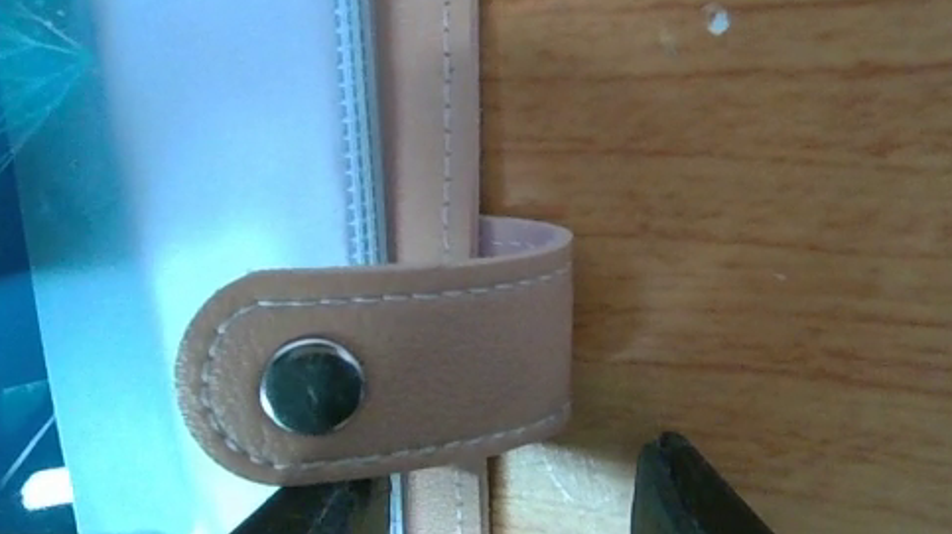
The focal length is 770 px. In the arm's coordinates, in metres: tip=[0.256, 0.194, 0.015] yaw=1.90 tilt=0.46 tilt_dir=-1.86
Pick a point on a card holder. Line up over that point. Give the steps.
Card holder: pixel (456, 332)
Where the gripper would land: (542, 434)
Error right in the image ≈ 0.001 m
Error up in the image ≈ 0.024 m
Image right, in the arm's axes = (cos(yaw), sin(yaw)) = (cos(1.90), sin(1.90)) = (-0.323, 0.946)
Image up, in the arm's axes = (-sin(yaw), cos(yaw)) = (-0.946, -0.323)
Move = error right × image right + error up × image up = 0.001 × (-0.323, 0.946) + 0.024 × (-0.946, -0.323) = (-0.023, -0.007) m
New position = tip + move = (0.256, 0.194) + (-0.023, -0.007) = (0.233, 0.187) m
Length of the move = √((-0.023)² + (-0.007)²) = 0.024 m
Already lined up (within 0.02 m)? 0.024 ≥ 0.02, so no
